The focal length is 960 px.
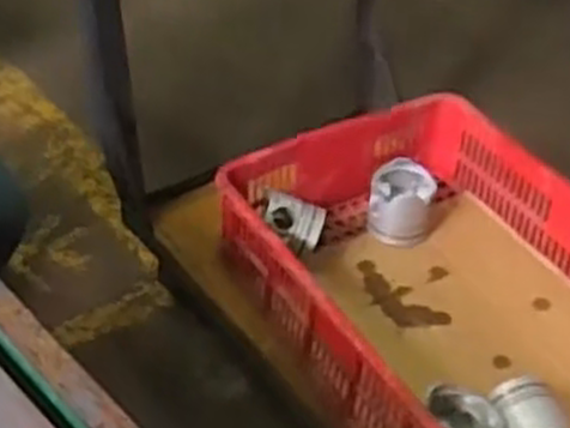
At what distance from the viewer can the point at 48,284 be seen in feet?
4.954

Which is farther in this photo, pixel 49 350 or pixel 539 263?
pixel 539 263

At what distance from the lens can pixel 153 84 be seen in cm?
189.4

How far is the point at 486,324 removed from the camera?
1.288m

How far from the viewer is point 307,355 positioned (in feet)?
3.970

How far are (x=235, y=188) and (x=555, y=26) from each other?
105.4cm

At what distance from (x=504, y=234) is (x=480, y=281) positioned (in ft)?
0.291

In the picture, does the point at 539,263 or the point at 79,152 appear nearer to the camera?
the point at 539,263

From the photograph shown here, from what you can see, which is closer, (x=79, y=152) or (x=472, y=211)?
(x=472, y=211)

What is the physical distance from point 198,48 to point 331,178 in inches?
27.90

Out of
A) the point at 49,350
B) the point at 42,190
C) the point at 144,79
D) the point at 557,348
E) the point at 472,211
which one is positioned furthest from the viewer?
the point at 144,79

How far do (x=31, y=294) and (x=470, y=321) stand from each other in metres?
0.668

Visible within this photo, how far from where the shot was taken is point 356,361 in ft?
3.623

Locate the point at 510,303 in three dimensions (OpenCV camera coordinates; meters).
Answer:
(0.302, 0.120, 1.304)

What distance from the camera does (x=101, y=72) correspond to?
1.265 m

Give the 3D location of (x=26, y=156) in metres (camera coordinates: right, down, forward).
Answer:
(-0.457, -0.102, 1.671)

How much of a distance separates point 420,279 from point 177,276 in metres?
0.341

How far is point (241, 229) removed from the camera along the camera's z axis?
1.295 meters

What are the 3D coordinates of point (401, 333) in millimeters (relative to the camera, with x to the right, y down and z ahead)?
(154, 158, 1278)

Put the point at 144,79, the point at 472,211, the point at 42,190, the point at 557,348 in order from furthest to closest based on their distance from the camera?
the point at 144,79 → the point at 42,190 → the point at 472,211 → the point at 557,348

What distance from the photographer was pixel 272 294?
125.4 centimetres

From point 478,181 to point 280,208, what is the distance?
0.316 m

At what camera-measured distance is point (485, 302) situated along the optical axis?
130.9 cm
